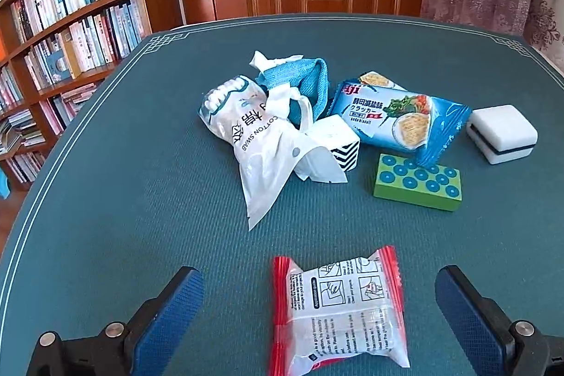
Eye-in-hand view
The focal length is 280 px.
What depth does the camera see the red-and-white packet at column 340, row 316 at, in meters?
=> 0.118 meters
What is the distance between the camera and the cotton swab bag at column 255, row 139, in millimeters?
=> 170 millimeters
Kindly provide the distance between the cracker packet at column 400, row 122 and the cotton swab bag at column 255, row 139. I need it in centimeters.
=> 10.1 centimeters
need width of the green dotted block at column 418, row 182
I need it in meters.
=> 0.026 meters
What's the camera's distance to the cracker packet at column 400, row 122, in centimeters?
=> 19.3 centimeters
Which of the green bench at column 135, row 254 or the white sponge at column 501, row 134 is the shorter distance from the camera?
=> The green bench
